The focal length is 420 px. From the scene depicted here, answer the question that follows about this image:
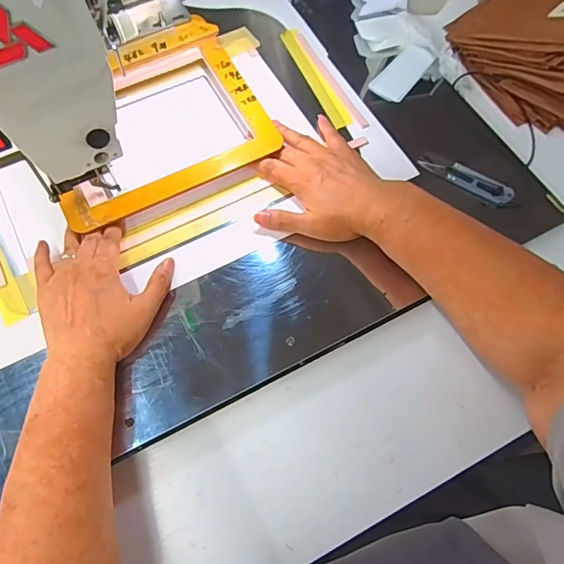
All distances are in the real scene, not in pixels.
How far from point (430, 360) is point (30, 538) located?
349mm

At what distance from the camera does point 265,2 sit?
594 mm

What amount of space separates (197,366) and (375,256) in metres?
0.212

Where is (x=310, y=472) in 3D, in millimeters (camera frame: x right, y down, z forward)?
(25, 172, 360)

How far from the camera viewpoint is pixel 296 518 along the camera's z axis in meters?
0.344

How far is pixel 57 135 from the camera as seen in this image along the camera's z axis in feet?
1.093

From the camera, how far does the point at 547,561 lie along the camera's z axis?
0.217m

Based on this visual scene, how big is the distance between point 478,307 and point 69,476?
0.331m

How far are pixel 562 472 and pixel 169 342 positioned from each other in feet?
1.051

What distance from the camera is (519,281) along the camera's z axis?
0.323m

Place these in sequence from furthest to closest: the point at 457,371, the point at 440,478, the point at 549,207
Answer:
1. the point at 549,207
2. the point at 457,371
3. the point at 440,478

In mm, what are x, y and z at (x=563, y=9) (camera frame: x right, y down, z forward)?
(323, -308, 526)

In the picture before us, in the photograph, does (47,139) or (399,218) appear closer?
(47,139)

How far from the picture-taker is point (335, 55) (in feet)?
2.070

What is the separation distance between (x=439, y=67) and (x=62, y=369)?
0.544 meters

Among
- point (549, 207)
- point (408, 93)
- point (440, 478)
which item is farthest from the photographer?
point (408, 93)

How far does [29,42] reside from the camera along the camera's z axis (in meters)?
0.265

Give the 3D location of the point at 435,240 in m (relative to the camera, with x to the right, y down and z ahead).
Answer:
(0.131, -0.032, 0.370)

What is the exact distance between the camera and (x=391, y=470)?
0.361 m

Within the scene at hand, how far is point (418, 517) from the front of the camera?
0.411 meters

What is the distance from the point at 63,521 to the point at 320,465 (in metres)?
0.205

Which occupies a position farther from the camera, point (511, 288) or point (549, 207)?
point (549, 207)

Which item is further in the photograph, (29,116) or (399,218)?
(399,218)
